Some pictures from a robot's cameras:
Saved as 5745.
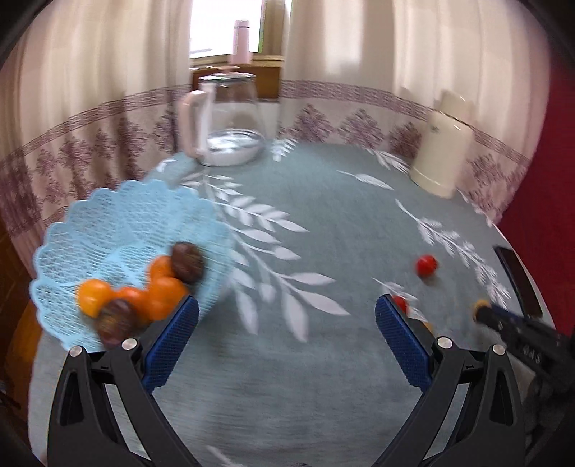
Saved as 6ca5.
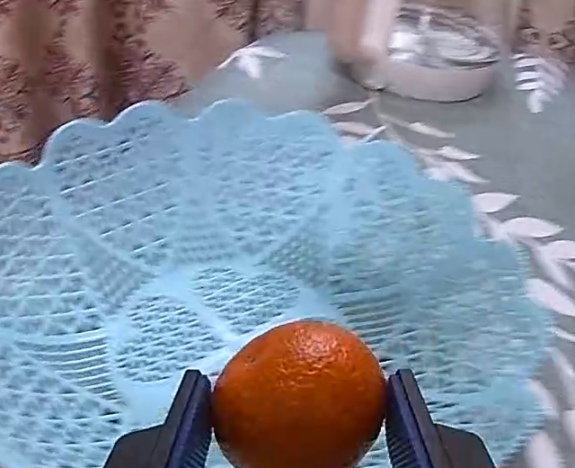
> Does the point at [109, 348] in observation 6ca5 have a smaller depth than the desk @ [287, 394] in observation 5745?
no
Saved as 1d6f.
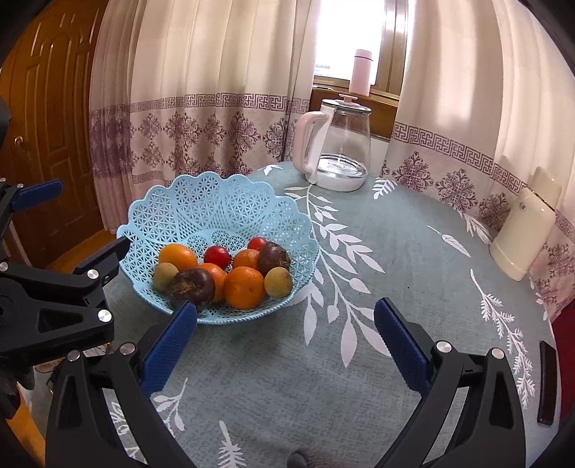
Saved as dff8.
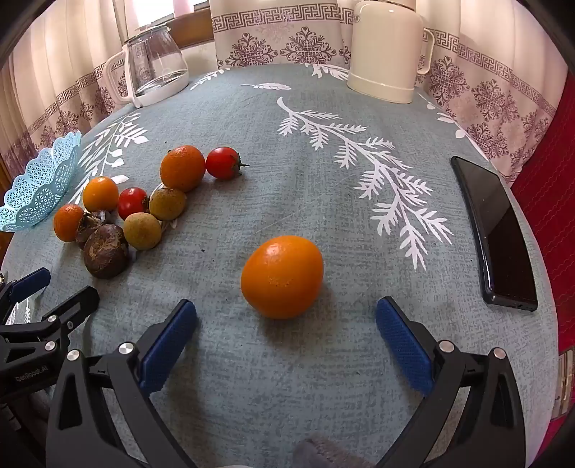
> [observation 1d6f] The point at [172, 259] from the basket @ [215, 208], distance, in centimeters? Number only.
11.5
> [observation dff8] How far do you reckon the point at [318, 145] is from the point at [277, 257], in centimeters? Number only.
14.1
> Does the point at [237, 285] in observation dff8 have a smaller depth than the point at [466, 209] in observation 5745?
yes
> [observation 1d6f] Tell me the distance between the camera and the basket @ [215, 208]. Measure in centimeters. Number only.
29.8
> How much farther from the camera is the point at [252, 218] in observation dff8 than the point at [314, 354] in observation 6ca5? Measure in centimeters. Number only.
3.2
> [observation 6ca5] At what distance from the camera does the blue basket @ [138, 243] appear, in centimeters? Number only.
24.1
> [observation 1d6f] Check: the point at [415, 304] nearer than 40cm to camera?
yes
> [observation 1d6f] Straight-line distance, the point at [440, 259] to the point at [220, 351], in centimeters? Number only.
34.9
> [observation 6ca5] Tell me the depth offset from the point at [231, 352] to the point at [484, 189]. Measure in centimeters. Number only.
12.0
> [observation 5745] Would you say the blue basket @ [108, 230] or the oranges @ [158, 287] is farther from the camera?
blue basket
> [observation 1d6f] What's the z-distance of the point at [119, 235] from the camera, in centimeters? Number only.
17.2
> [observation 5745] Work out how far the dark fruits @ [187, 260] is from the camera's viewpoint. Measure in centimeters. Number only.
17.6
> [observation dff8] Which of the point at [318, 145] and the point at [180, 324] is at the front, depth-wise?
point at [180, 324]
